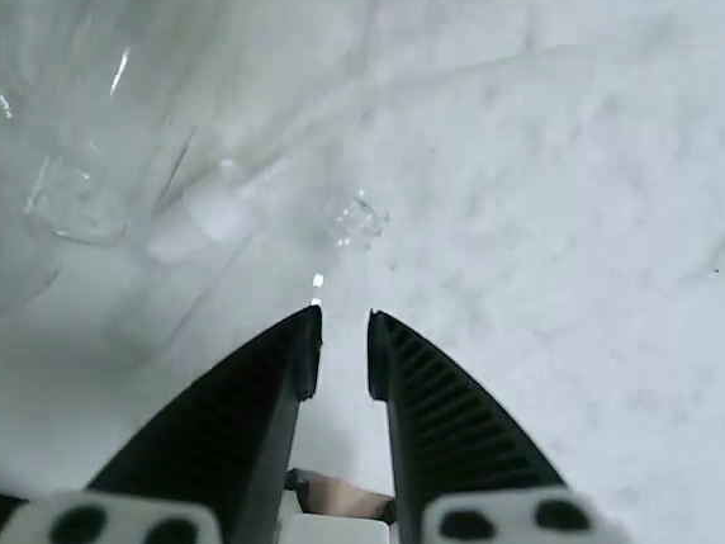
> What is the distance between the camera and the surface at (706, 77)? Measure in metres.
0.176 metres
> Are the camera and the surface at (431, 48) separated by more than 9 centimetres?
yes
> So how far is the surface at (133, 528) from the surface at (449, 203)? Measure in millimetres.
147 millimetres
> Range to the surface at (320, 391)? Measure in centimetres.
22.7 centimetres
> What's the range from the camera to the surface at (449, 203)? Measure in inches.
7.7 inches
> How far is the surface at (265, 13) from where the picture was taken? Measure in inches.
6.8 inches
